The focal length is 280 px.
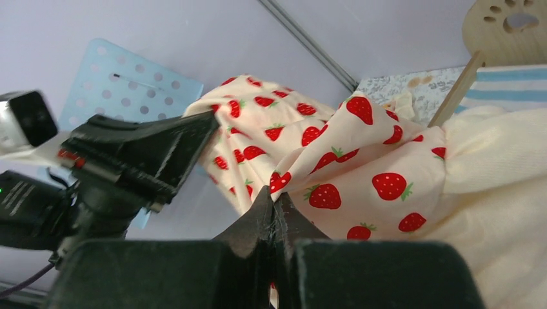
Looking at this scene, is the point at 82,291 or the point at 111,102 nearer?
the point at 82,291

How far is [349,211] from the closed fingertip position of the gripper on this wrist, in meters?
0.044

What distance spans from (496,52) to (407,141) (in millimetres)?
527

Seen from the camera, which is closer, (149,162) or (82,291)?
(82,291)

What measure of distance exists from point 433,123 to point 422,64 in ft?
1.065

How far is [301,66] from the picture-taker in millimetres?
972

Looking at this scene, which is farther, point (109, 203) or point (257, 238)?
point (109, 203)

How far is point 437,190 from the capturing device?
161mm

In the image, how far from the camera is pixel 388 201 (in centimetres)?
15.8

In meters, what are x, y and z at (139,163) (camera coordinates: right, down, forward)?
(-0.125, 0.006, 0.254)

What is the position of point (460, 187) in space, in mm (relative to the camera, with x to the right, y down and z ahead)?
(106, 17, 160)

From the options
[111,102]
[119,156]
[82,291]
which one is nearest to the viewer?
[82,291]

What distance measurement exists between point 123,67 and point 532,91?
0.812 meters

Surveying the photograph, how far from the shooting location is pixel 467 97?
55.2 cm

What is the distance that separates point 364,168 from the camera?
0.520ft

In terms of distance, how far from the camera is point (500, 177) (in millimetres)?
151

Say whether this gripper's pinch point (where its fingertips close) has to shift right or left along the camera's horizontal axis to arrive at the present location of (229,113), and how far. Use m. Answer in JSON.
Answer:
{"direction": "left", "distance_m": 0.040}

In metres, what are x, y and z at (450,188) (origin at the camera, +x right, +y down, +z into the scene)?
(0.102, 0.018, 0.162)

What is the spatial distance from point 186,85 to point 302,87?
444 millimetres

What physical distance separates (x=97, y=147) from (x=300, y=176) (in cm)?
19.7

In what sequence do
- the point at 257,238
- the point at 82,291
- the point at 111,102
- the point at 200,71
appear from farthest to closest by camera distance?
the point at 200,71
the point at 111,102
the point at 257,238
the point at 82,291

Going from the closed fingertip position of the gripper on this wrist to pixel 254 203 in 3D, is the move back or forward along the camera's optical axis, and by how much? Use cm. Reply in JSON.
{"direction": "back", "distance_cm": 3.5}

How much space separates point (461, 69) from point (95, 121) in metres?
0.818

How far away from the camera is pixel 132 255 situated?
0.106 ft

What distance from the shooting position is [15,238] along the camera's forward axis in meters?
0.252

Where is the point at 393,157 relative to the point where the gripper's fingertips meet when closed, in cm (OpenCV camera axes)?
(7.1, -1.8, 1.6)

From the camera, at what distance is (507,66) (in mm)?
511
